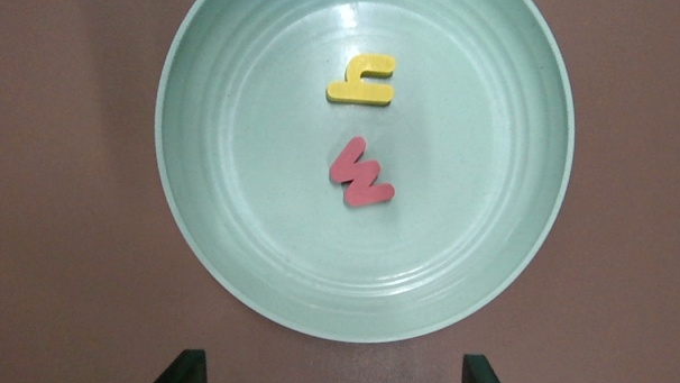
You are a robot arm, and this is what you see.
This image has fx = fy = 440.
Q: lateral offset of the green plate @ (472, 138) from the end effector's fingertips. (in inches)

Approximately 2.7 in to the right.

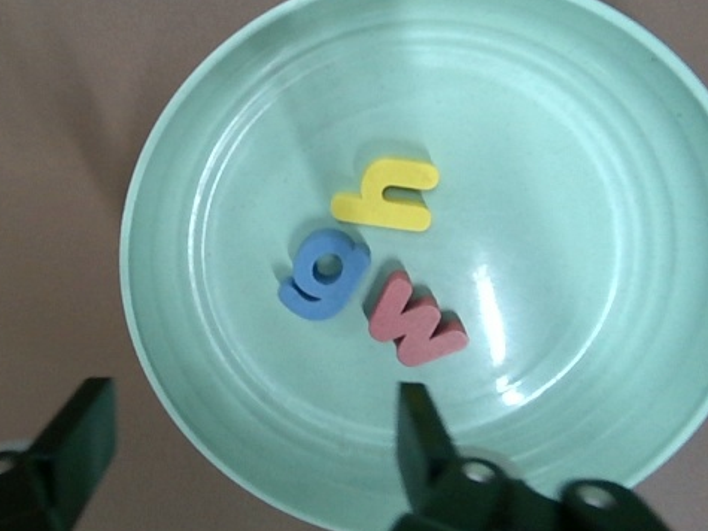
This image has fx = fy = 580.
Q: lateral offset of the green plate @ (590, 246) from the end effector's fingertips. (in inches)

Approximately 4.4 in to the right.

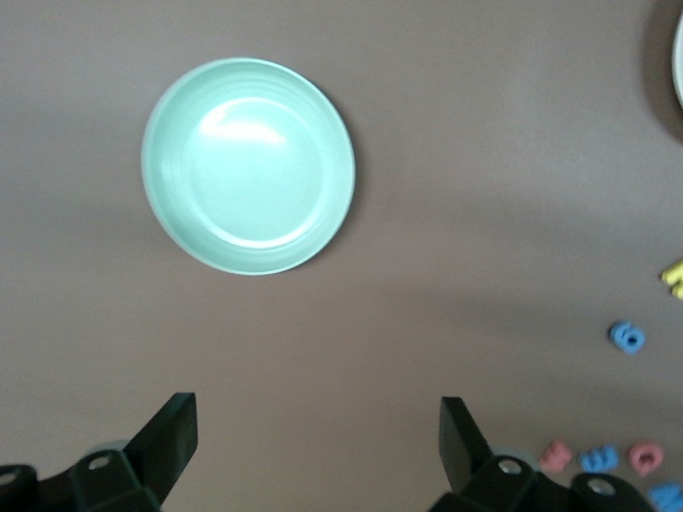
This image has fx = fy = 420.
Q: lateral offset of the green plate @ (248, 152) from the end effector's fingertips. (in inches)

Approximately 3.3 in to the left.

